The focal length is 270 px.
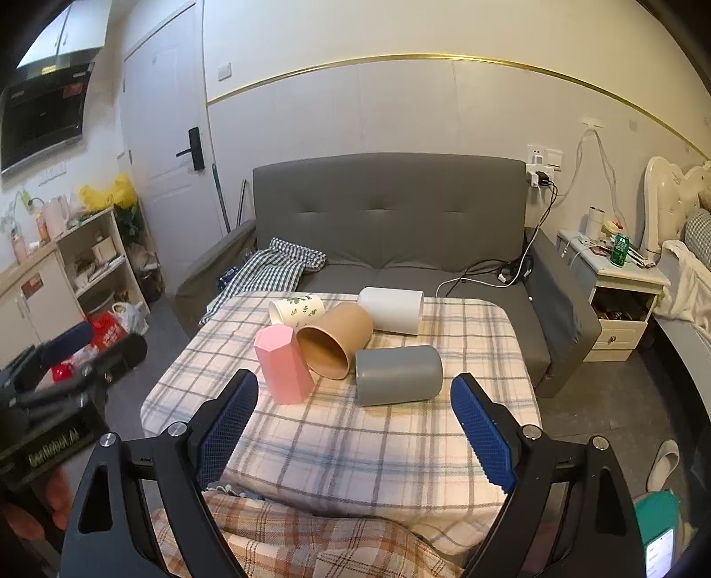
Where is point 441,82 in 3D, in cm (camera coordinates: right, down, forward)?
(33.4, -83.7, 77.6)

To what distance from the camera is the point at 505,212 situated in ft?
2.88

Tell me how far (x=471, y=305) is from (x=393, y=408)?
0.27 m

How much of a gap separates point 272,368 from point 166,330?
58.76 inches

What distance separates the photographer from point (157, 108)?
1.03 meters

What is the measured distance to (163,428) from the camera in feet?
0.96

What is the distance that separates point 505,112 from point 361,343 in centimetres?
105.7

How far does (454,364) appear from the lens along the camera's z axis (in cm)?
37.5

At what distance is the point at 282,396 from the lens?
13.06 inches

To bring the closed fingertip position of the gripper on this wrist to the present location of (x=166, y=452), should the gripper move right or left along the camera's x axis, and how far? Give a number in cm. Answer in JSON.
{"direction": "left", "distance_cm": 5.5}

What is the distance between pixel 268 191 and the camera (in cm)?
110.4

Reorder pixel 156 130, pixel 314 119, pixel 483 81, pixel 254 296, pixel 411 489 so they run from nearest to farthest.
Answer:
pixel 411 489, pixel 254 296, pixel 483 81, pixel 314 119, pixel 156 130

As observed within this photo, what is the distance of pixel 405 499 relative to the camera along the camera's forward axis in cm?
22.1

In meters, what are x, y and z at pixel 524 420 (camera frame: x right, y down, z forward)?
(0.215, 0.154, 0.275)

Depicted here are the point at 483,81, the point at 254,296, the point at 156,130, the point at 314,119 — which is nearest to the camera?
the point at 254,296

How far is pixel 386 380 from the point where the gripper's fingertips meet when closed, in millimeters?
180

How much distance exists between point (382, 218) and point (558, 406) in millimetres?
991

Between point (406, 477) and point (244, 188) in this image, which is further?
point (244, 188)

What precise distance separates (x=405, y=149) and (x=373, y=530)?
1.15 metres

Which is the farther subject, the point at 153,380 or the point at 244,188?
the point at 244,188

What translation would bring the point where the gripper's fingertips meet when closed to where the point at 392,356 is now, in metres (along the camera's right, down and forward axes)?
(0.042, 0.030, 0.184)

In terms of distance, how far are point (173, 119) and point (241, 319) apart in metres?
1.48

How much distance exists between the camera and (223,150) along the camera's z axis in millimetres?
1139

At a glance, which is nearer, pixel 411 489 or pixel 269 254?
pixel 411 489

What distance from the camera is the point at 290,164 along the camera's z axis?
104.0 centimetres

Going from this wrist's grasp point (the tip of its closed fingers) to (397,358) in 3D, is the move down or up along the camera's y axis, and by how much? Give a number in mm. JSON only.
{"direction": "down", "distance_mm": 32}

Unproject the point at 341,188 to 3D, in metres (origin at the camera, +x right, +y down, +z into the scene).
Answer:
(-0.052, -0.434, 1.017)
